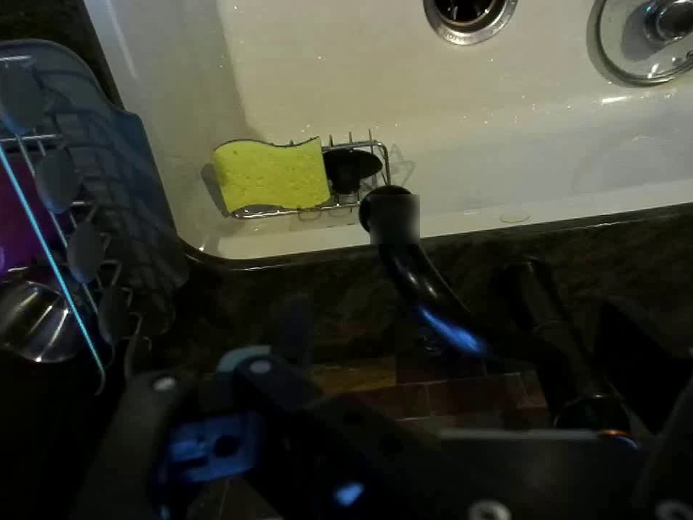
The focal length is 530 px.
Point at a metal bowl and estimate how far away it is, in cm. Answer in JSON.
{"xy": [29, 320], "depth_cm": 48.6}
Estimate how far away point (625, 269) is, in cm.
57.4
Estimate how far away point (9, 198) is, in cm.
41.5
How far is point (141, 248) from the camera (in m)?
0.521
